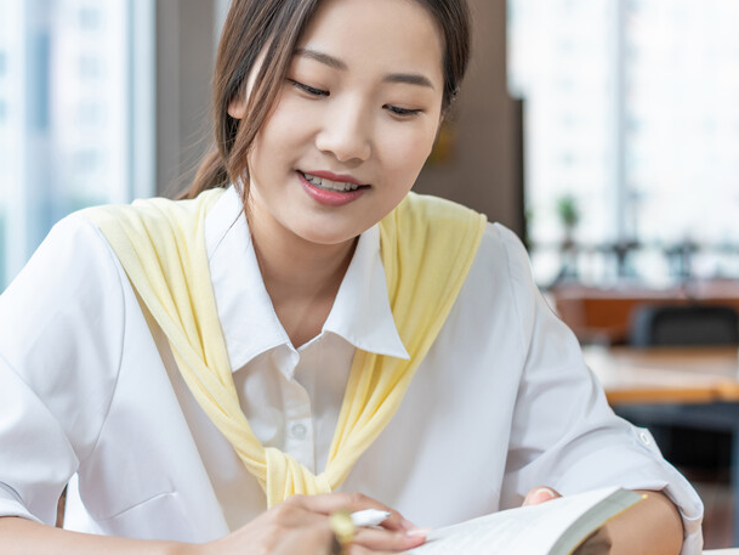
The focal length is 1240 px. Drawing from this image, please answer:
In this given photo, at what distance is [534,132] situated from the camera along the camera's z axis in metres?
9.39

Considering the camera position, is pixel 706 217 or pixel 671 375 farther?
pixel 706 217

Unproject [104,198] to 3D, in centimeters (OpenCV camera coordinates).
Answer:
(-104, -31, 484)

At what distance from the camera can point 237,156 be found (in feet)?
3.98

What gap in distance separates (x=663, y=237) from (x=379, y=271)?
8.70m

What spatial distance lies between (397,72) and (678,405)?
1.98 meters

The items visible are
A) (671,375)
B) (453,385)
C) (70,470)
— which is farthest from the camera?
(671,375)

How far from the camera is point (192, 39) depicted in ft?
15.6

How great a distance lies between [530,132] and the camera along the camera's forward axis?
370 inches

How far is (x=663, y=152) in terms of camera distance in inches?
380

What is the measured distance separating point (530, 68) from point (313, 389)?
8272mm

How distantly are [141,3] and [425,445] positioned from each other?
378 centimetres

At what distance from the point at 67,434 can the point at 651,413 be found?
7.81 ft

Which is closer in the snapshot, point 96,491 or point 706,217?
point 96,491

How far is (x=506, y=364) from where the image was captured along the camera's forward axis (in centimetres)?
132

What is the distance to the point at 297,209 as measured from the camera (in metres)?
1.19

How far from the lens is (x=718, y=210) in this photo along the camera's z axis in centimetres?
985

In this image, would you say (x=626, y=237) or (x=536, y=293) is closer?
(x=536, y=293)

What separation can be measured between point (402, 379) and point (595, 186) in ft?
27.9

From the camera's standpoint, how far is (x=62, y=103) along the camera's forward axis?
4.63 m

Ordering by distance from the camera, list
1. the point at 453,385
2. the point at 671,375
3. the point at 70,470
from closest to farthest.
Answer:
the point at 70,470
the point at 453,385
the point at 671,375

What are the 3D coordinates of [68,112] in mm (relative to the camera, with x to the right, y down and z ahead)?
(-1133, -621, 4653)

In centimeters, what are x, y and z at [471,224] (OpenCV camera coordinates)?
(12, -6, 141)
